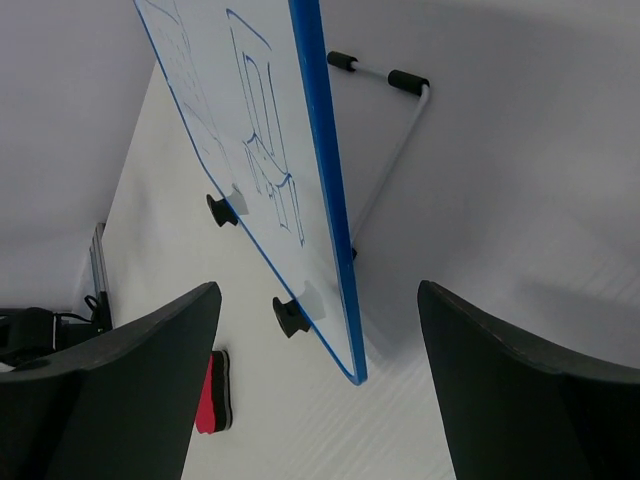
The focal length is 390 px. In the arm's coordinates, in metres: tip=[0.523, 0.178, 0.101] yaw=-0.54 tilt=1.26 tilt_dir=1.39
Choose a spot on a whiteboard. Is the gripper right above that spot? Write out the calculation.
Whiteboard: at (256, 112)
Going straight down, the gripper lands at: (335, 292)
Gap right in the picture ≈ -0.003 m
Gap up in the picture ≈ 0.066 m
Picture right, in the arm's axes = (cos(yaw), sin(yaw)) = (cos(-0.54), sin(-0.54)) = (0.858, -0.514)
Picture up, in the arm's axes = (-sin(yaw), cos(yaw)) = (0.514, 0.858)
Move = gap right × picture right + gap up × picture up = -0.003 × (0.858, -0.514) + 0.066 × (0.514, 0.858) = (0.031, 0.058) m
Target = tip + move = (0.523, 0.178) + (0.031, 0.058) = (0.554, 0.236) m
Length of the move = √(0.031² + 0.058²) = 0.066 m
Lined up (within 0.02 m)? 0.066 ≥ 0.02, so no
